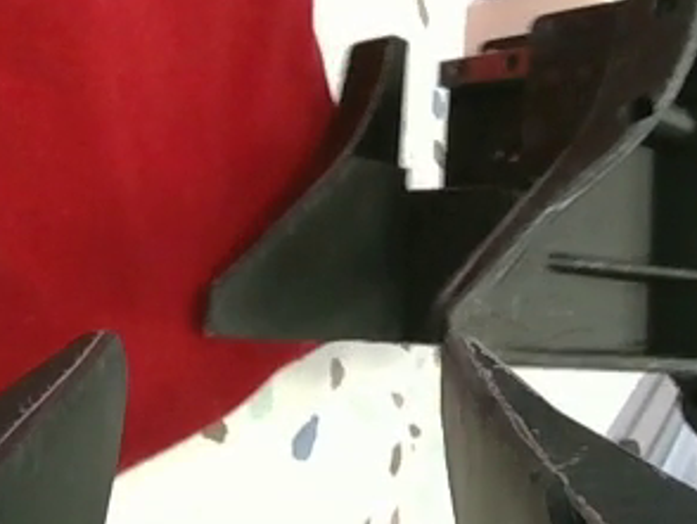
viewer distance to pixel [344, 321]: 0.280 m.
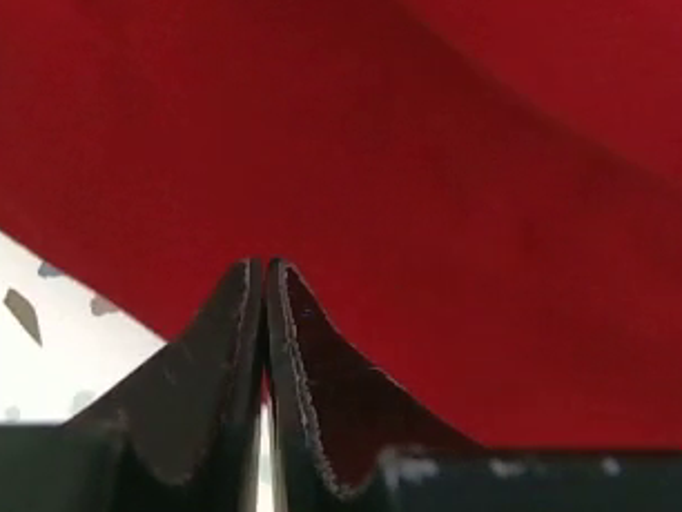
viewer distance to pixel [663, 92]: 0.168 m.
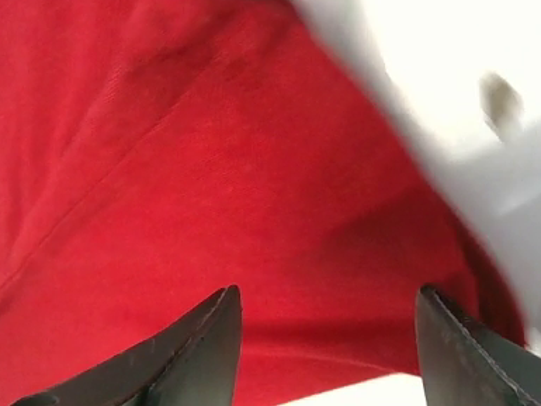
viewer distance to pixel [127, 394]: 0.079 m.
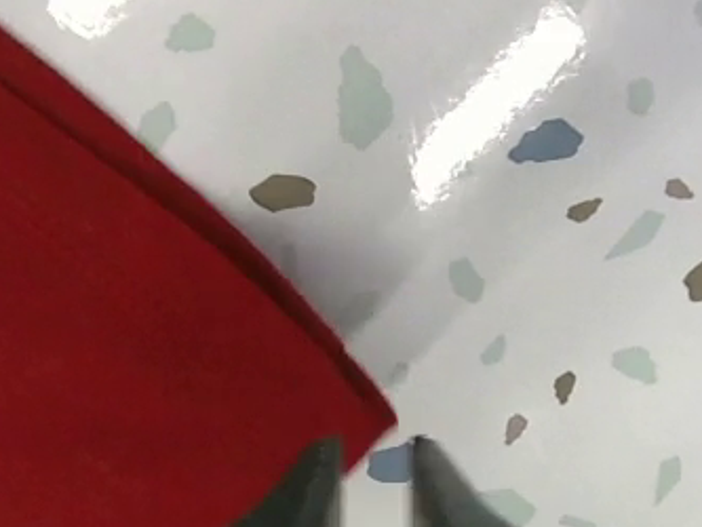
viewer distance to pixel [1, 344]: 0.192 m.
